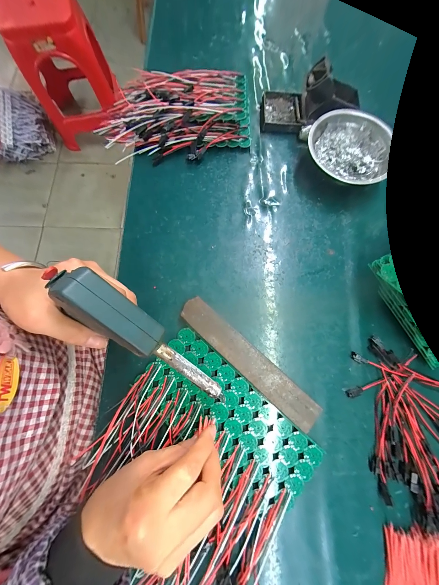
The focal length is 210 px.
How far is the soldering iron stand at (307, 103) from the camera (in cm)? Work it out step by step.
Edge pixels: (261, 131), (354, 87)
Real size: about 15.7 cm
Apparent size = sqrt((354 - 261)^2 + (131 - 87)^2) = 103 px
Depth = focal length * real size / apparent size = 210 * 15.7 / 103 = 32.0 cm
